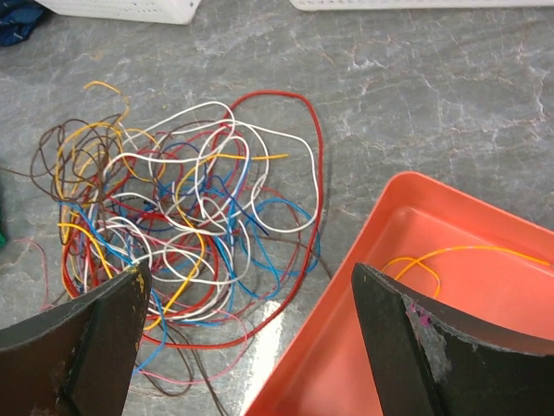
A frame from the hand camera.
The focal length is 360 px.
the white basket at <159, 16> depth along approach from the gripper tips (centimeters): 39.6
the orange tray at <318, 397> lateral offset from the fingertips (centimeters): right 4.8
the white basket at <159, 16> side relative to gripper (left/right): left
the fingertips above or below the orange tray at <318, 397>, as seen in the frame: above
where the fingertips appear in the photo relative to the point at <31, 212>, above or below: below
